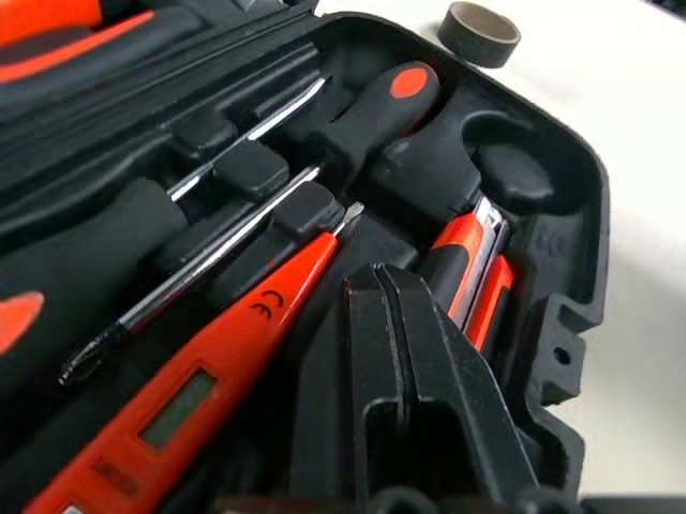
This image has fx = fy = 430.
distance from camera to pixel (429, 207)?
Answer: Its depth is about 13.8 cm.
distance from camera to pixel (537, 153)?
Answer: Its depth is about 17.6 cm.
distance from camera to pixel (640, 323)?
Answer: Its depth is about 15.4 cm.
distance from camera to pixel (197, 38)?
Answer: Its depth is about 14.4 cm.
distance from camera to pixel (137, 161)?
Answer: Its depth is about 11.4 cm.
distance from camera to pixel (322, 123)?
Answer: Its depth is about 14.3 cm.
